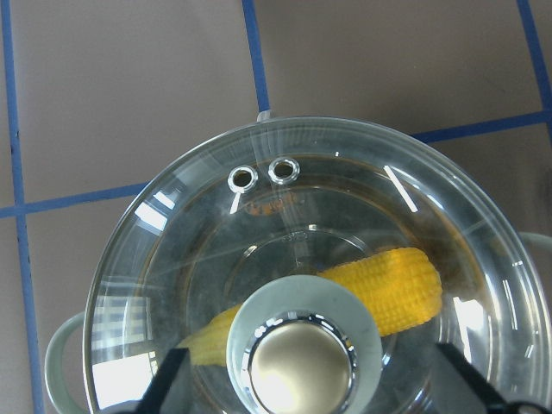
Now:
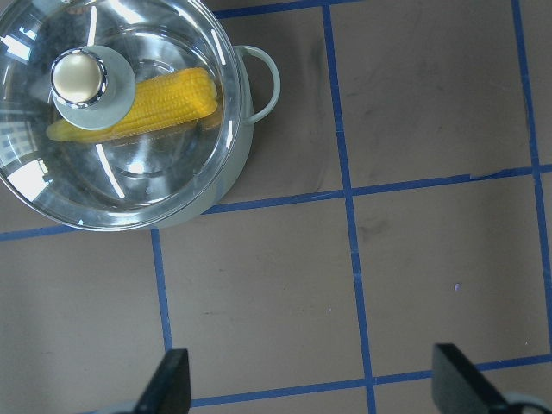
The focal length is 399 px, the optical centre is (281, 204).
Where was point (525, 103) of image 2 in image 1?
out of view
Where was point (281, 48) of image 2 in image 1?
[491, 187]
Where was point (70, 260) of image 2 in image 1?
out of view
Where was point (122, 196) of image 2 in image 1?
out of view
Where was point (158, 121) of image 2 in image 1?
hidden
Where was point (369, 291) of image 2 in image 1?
out of view
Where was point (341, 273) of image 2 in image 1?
out of view
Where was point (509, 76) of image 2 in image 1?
out of view
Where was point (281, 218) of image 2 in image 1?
out of view
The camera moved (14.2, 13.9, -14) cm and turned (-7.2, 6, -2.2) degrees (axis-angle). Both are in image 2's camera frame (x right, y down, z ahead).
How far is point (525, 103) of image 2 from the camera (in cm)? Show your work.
Same point in image 1: out of view, so can't triangulate
Depth ≈ 49.1 cm
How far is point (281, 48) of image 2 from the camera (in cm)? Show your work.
Same point in image 1: (491, 187)
Lens distortion: small
Without the rotation = (491, 187) rotated by (7.2, -6, 2.2) degrees = (444, 145)
Disparity in x = 444 - 281 = 163 px
Pixels from centre = 444 - 281 = 163 px
Depth = (focal length × move right - pixels from centre × move ahead) / disparity = (399 × 14.2 - 163 × (-14)) / 163 = (5665.8 - (-2282)) / 163 = 7947.8 / 163 = 48.8 cm
